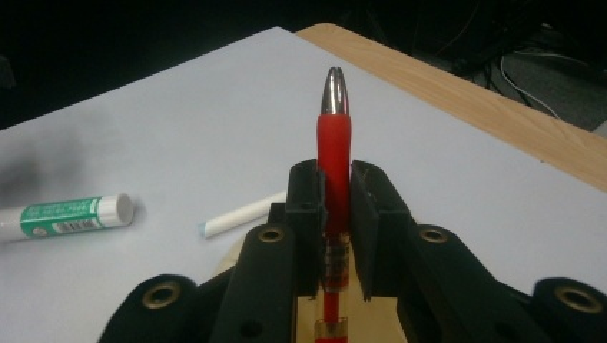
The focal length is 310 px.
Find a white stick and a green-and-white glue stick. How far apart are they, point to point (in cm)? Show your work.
White stick: at (255, 210), depth ≈ 23.6 cm
Green-and-white glue stick: at (39, 220), depth ≈ 22.8 cm
Difference across the image ≈ 15.9 cm
Depth difference = 23.6 - 22.8 = 0.8 cm
Total distance = √(difference across the image² + depth difference²) = √(15.9² + 0.8²) = 15.9 cm
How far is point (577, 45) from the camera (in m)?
1.388
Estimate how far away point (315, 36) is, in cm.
49.6
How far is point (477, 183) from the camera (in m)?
0.248
